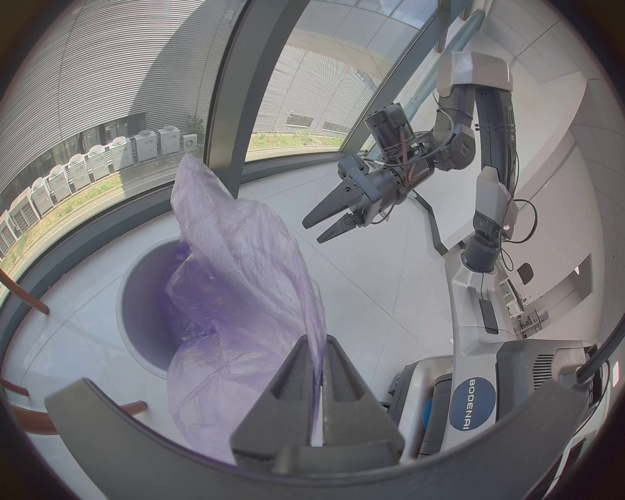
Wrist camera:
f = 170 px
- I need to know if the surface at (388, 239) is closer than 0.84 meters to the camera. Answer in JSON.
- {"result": false}
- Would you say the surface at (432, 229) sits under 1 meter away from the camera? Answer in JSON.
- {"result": false}
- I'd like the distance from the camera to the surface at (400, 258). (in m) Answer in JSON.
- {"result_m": 1.01}
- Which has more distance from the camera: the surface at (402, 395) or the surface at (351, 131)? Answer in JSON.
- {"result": "surface at (351, 131)"}
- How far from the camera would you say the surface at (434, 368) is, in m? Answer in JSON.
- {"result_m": 0.34}
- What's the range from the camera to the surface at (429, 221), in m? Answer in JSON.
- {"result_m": 1.99}
